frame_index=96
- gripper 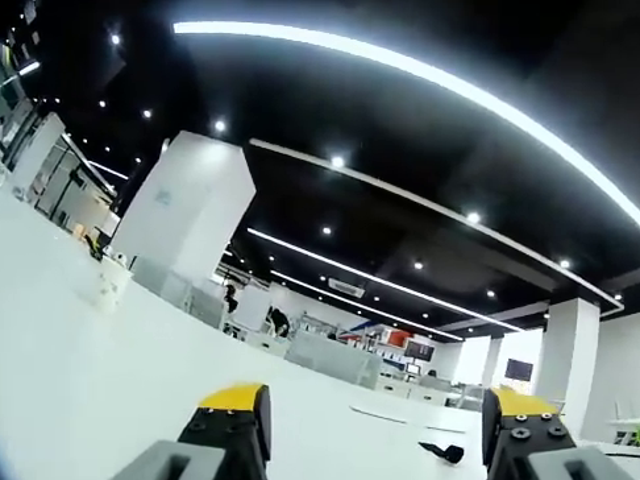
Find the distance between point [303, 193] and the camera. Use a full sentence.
Point [303, 193] lies at roughly 4.19 m from the camera.
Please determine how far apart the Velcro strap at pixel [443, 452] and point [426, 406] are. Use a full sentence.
Point [426, 406] lies at a distance from the Velcro strap at pixel [443, 452] of about 0.73 m.
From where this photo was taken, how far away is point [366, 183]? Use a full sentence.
The z-distance from the camera to point [366, 183] is 3.45 m.
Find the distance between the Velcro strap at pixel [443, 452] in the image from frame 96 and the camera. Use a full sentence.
The Velcro strap at pixel [443, 452] in the image from frame 96 lies at roughly 0.28 m from the camera.
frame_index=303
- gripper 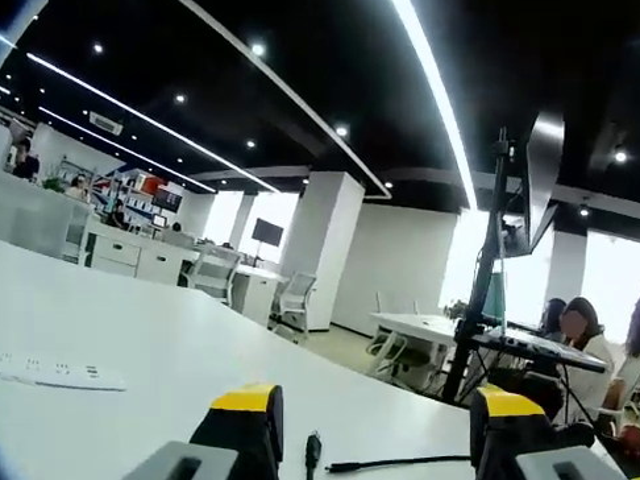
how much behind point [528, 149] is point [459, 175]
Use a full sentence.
The offset in depth of point [459, 175] relative to point [528, 149] is 3.31 m.
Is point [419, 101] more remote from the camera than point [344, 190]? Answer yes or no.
No
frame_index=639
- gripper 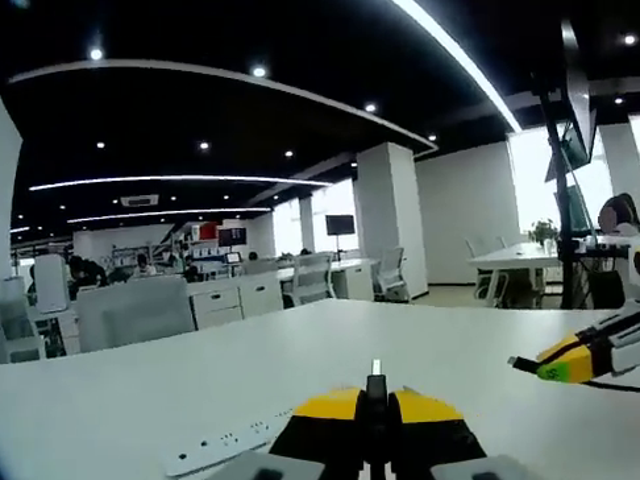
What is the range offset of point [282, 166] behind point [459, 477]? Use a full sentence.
How much farther point [282, 166] is than point [459, 477] from the camera: 5.47 m.
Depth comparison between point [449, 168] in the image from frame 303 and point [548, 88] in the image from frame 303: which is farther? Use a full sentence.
From the camera's viewpoint, the farther of point [449, 168] in the image from frame 303 and point [548, 88] in the image from frame 303 is point [449, 168] in the image from frame 303.
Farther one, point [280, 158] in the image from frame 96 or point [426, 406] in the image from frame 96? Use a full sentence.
Given point [280, 158] in the image from frame 96 and point [426, 406] in the image from frame 96, the farther one from the lens is point [280, 158] in the image from frame 96.
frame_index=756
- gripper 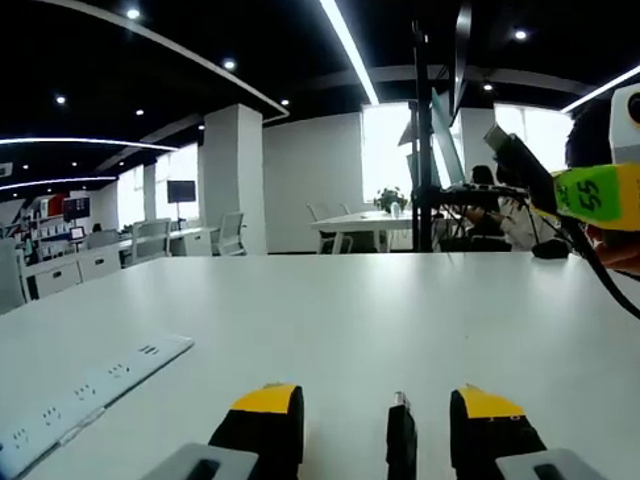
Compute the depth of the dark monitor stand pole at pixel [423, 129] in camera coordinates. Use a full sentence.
The dark monitor stand pole at pixel [423, 129] appears at a camera distance of 0.68 m.
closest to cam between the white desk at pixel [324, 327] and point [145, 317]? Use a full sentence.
Of the white desk at pixel [324, 327] and point [145, 317], nearest the camera position is the white desk at pixel [324, 327].
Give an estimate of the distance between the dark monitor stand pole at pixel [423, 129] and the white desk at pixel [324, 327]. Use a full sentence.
The distance of the dark monitor stand pole at pixel [423, 129] from the white desk at pixel [324, 327] is about 0.63 m.
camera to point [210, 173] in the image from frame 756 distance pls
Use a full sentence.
Seen from the camera, point [210, 173] in the image from frame 756 lies at a depth of 4.03 m.
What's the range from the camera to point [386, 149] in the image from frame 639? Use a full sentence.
Measured from the camera, point [386, 149] in the image from frame 639 is 4.10 m away.
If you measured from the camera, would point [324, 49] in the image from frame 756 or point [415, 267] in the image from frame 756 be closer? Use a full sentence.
Of point [324, 49] in the image from frame 756 and point [415, 267] in the image from frame 756, the one in front from the camera's view is point [415, 267] in the image from frame 756.
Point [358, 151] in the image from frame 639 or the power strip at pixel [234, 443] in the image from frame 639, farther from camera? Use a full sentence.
Seen from the camera, of point [358, 151] in the image from frame 639 and the power strip at pixel [234, 443] in the image from frame 639 the further one is point [358, 151] in the image from frame 639.
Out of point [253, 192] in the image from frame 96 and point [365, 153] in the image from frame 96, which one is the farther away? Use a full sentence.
Comparing point [253, 192] in the image from frame 96 with point [365, 153] in the image from frame 96, the object at greater depth is point [253, 192] in the image from frame 96.
